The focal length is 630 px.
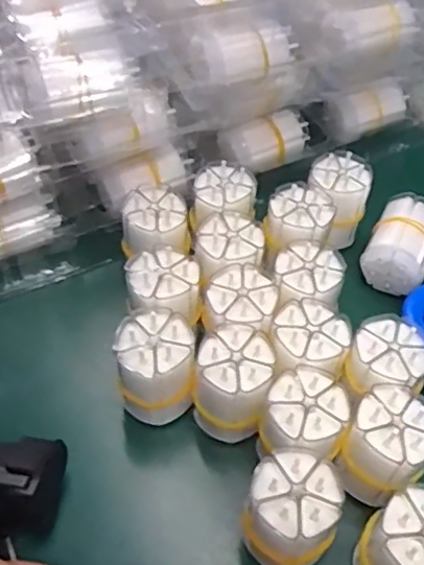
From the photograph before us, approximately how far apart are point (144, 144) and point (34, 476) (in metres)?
0.206

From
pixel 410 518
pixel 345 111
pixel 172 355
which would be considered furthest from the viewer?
pixel 345 111

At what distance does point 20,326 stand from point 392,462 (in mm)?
261

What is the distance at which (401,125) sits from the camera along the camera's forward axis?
1.621 feet

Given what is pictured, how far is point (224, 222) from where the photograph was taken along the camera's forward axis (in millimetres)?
364

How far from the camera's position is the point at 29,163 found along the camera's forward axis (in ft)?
1.241

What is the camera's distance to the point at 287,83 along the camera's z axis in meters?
0.407

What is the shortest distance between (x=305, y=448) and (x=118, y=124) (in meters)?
0.221

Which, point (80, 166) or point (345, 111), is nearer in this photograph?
point (80, 166)

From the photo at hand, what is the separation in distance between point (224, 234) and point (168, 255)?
3.5 cm

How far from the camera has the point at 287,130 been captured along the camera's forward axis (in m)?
0.448

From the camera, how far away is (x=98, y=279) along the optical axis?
0.434 meters

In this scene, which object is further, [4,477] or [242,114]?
[242,114]

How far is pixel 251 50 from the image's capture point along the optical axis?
375mm

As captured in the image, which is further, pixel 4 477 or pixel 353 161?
pixel 353 161

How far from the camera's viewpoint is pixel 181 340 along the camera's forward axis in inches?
12.53

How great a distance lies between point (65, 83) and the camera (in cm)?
34.3

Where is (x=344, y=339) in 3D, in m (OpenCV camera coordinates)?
(0.067, 0.029, 0.321)

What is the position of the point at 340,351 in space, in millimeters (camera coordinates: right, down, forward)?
(65, 34, 317)

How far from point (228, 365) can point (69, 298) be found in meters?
0.166

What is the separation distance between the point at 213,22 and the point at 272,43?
3.9 cm

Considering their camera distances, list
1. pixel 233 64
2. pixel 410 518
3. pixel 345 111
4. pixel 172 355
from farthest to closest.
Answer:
pixel 345 111 > pixel 233 64 > pixel 172 355 > pixel 410 518

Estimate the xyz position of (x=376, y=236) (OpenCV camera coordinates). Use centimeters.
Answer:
(10.6, -3.0, 40.2)
